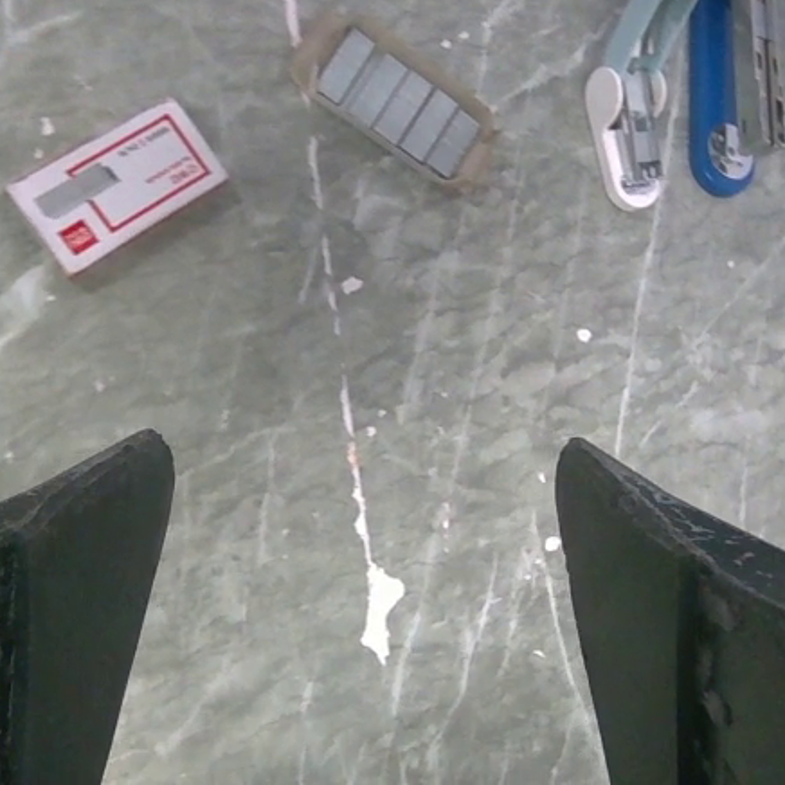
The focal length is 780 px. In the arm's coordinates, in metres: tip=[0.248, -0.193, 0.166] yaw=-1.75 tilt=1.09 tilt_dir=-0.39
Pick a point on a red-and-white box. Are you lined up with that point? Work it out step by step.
Red-and-white box: pixel (126, 180)
Spot straight below the gripper: (222, 465)
Offset right in the picture ~ -0.043 m
Offset up in the picture ~ 0.100 m
Picture right, in the arm's axes = (cos(yaw), sin(yaw)) = (cos(-1.75), sin(-1.75)) = (-0.178, -0.984)
Picture up, in the arm's axes = (-sin(yaw), cos(yaw)) = (0.984, -0.178)
Move = offset right * picture right + offset up * picture up = -0.043 * (-0.178, -0.984) + 0.100 * (0.984, -0.178) = (0.106, 0.025) m
New position = tip + move = (0.248, -0.193) + (0.106, 0.025) = (0.354, -0.168) m
Length of the move = sqrt(0.106**2 + 0.025**2) = 0.109 m
Lined up (within 0.02 m)? 0.109 >= 0.02, so no
